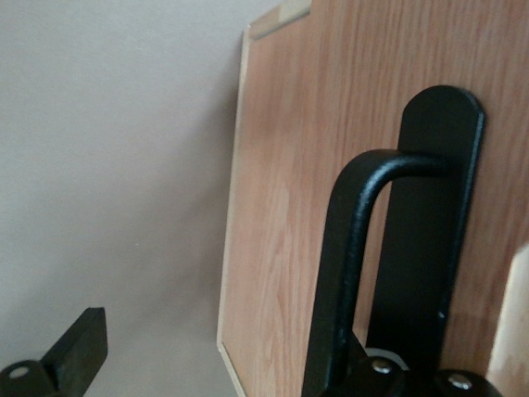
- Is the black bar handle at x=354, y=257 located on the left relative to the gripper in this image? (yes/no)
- No
